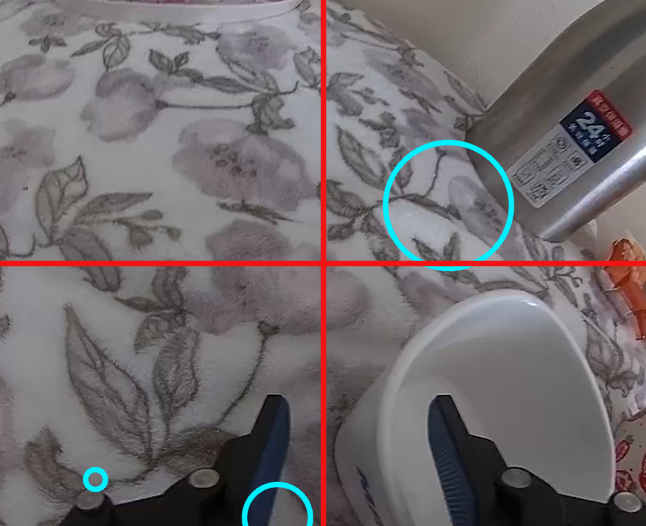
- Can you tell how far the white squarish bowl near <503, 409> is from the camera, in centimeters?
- 15.3 centimeters
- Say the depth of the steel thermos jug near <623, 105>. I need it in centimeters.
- 17.3 centimeters
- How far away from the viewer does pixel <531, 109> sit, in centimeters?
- 22.3 centimeters
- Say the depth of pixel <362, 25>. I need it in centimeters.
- 33.8 centimeters
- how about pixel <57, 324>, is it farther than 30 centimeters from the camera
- no
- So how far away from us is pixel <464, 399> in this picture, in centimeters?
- 16.6 centimeters
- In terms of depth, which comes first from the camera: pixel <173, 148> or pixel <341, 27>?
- pixel <173, 148>
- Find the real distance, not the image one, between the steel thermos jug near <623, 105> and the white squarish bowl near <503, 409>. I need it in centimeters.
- 19.9 centimeters
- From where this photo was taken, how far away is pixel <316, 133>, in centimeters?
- 22.4 centimeters
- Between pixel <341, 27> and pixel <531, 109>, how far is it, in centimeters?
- 19.5 centimeters
